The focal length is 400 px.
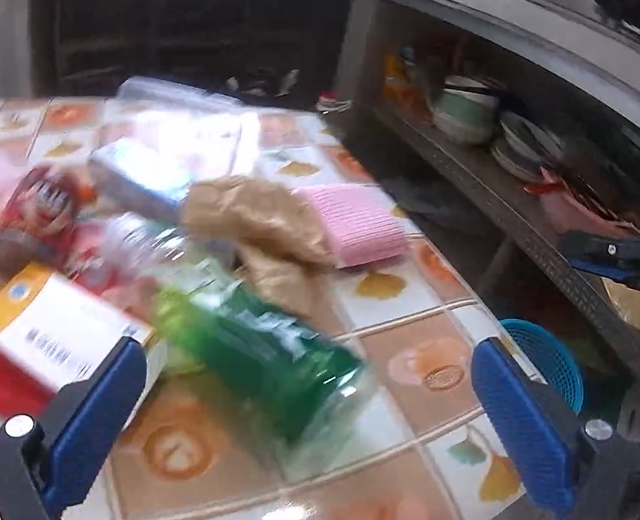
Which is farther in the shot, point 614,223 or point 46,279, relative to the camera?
point 614,223

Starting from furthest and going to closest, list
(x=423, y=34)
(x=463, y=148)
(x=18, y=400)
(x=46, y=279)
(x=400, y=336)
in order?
(x=423, y=34), (x=463, y=148), (x=400, y=336), (x=46, y=279), (x=18, y=400)

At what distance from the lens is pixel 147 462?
0.675 ft

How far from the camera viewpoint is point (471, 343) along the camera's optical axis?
0.33 m

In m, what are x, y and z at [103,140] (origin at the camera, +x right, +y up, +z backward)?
(-0.285, 0.155, -0.457)

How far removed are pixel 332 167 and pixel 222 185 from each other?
0.820 ft

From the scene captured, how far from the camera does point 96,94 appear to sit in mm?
1346

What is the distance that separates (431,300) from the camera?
0.36 meters

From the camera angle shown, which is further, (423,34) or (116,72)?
(116,72)

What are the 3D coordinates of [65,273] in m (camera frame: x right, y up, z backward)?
(-0.207, -0.014, -0.283)

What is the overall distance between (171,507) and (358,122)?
1183 mm

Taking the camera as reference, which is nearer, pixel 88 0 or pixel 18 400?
pixel 18 400

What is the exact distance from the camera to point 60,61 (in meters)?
1.19

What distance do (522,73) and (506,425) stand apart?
1.37m

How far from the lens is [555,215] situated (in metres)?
0.72

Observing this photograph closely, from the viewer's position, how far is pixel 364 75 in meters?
1.09

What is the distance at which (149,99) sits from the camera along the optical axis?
39.1 cm

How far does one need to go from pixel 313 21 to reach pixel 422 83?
0.68m

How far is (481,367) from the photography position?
10.7 centimetres

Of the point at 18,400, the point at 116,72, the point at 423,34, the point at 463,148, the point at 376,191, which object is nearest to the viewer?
the point at 18,400

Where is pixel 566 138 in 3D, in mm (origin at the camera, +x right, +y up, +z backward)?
(627, 294, -848)

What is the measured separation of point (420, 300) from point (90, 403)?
0.32m

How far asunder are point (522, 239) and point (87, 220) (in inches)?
30.34
